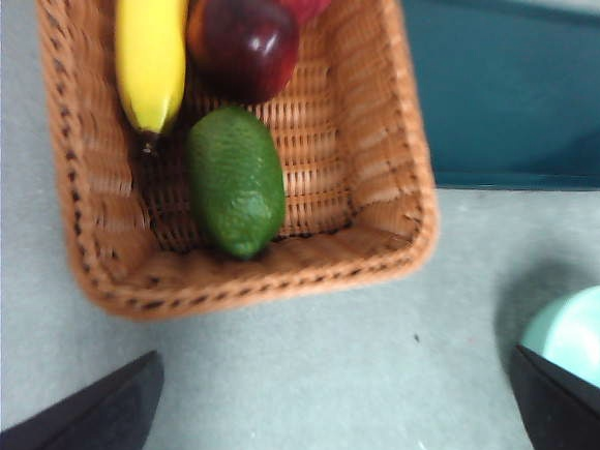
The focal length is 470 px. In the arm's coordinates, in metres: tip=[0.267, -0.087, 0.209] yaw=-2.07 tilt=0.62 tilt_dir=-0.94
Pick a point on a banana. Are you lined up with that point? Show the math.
Banana: pixel (151, 57)
Where the gripper would land if lowered vertically: (253, 350)
Error right in the image ≈ -0.067 m
Error up in the image ≈ 0.159 m
Image right, in the arm's axes = (cos(yaw), sin(yaw)) = (cos(-2.07), sin(-2.07)) = (-0.479, -0.878)
Image up, in the arm's axes = (-sin(yaw), cos(yaw)) = (0.878, -0.479)
Move = error right * image right + error up * image up = -0.067 * (-0.479, -0.878) + 0.159 * (0.878, -0.479) = (0.172, -0.017) m
New position = tip + move = (0.267, -0.087) + (0.172, -0.017) = (0.439, -0.104) m
Distance to move = sqrt(0.172^2 + (-0.017)^2) = 0.173 m
Lined up (within 0.02 m)? 0.173 >= 0.02, so no
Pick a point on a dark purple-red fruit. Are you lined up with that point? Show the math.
Dark purple-red fruit: pixel (243, 47)
Where the gripper would land if lowered vertically: (253, 350)
Error right in the image ≈ -0.019 m
Error up in the image ≈ 0.163 m
Image right, in the arm's axes = (cos(yaw), sin(yaw)) = (cos(-2.07), sin(-2.07)) = (-0.479, -0.878)
Image up, in the arm's axes = (-sin(yaw), cos(yaw)) = (0.878, -0.479)
Move = error right * image right + error up * image up = -0.019 * (-0.479, -0.878) + 0.163 * (0.878, -0.479) = (0.152, -0.061) m
New position = tip + move = (0.267, -0.087) + (0.152, -0.061) = (0.419, -0.148) m
Distance to move = sqrt(0.152^2 + (-0.061)^2) = 0.164 m
Lined up (within 0.02 m)? 0.164 >= 0.02, so no
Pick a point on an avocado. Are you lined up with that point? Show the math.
Avocado: pixel (236, 181)
Where the gripper would land if lowered vertically: (253, 350)
Error right in the image ≈ -0.020 m
Error up in the image ≈ 0.089 m
Image right, in the arm's axes = (cos(yaw), sin(yaw)) = (cos(-2.07), sin(-2.07)) = (-0.479, -0.878)
Image up, in the arm's axes = (-sin(yaw), cos(yaw)) = (0.878, -0.479)
Move = error right * image right + error up * image up = -0.020 * (-0.479, -0.878) + 0.089 * (0.878, -0.479) = (0.088, -0.025) m
New position = tip + move = (0.267, -0.087) + (0.088, -0.025) = (0.355, -0.112) m
Distance to move = sqrt(0.088^2 + (-0.025)^2) = 0.091 m
Lined up (within 0.02 m)? 0.091 >= 0.02, so no
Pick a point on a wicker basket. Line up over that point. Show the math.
Wicker basket: pixel (406, 198)
Where the gripper would land if lowered vertically: (253, 350)
Error right in the image ≈ 0.082 m
Error up in the image ≈ 0.092 m
Image right, in the arm's axes = (cos(yaw), sin(yaw)) = (cos(-2.07), sin(-2.07)) = (-0.479, -0.878)
Image up, in the arm's axes = (-sin(yaw), cos(yaw)) = (0.878, -0.479)
Move = error right * image right + error up * image up = 0.082 * (-0.479, -0.878) + 0.092 * (0.878, -0.479) = (0.041, -0.116) m
New position = tip + move = (0.267, -0.087) + (0.041, -0.116) = (0.308, -0.203) m
Distance to move = sqrt(0.041^2 + (-0.116)^2) = 0.123 m
Lined up to begin with (within 0.02 m)? 0.123 >= 0.02, so no
